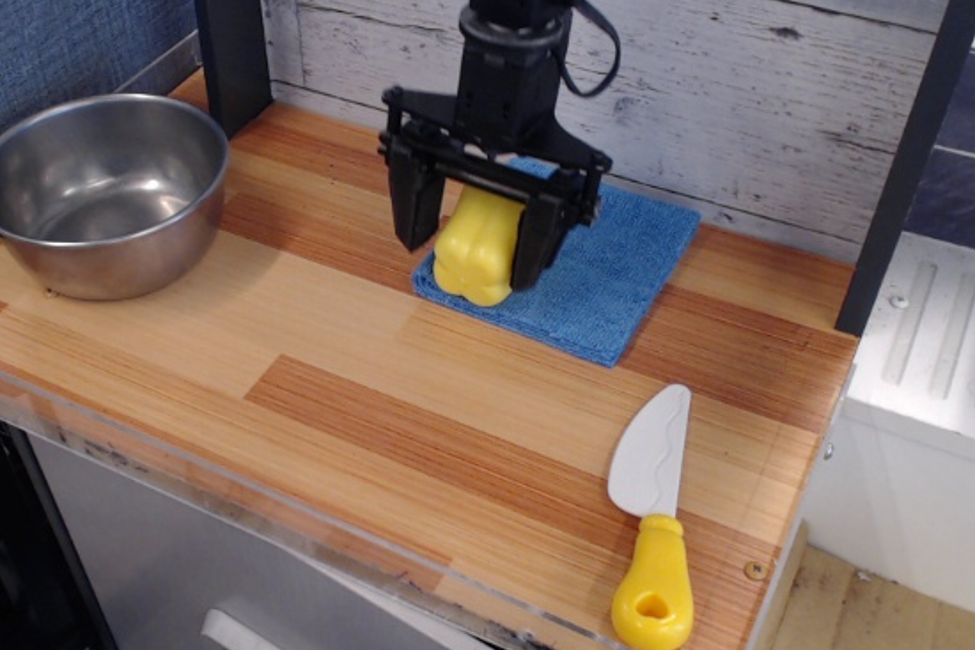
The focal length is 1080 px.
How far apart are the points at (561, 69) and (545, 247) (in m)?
0.075
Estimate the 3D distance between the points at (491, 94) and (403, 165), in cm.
5.4
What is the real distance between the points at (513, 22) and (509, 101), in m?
0.032
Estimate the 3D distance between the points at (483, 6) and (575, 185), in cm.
8.2
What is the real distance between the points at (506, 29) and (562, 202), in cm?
7.2
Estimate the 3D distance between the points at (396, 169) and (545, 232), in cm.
7.1
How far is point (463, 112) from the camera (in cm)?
43.6
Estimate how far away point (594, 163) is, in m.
0.429
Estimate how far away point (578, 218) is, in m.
0.443
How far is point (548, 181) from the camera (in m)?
0.450
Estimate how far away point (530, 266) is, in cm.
45.6
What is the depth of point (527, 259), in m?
0.455
